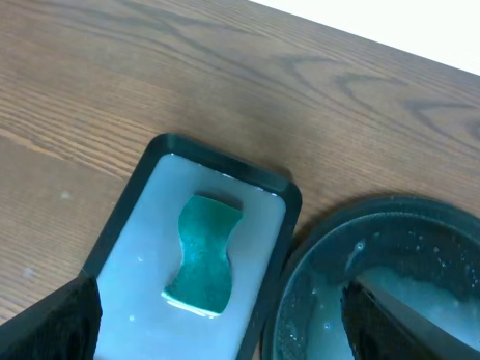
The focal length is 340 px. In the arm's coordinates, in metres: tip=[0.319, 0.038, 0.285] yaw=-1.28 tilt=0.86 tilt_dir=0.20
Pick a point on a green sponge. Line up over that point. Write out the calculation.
Green sponge: at (197, 292)
Where the gripper would land: (193, 307)
Error right in the image ~ 0.004 m
Error up in the image ~ 0.016 m
Image right, in the arm's axes = (cos(yaw), sin(yaw)) = (cos(-1.28), sin(-1.28)) = (0.287, -0.958)
Image up, in the arm's axes = (-sin(yaw), cos(yaw)) = (0.958, 0.287)
Move = error right * image right + error up * image up = 0.004 * (0.287, -0.958) + 0.016 * (0.958, 0.287) = (0.016, 0.001) m
Goal = tip + move = (0.319, 0.038) + (0.016, 0.001) = (0.335, 0.039) m
Length of the move = sqrt(0.016**2 + 0.001**2) = 0.016 m
Lined up before the move (within 0.02 m)? 0.016 < 0.02, so yes
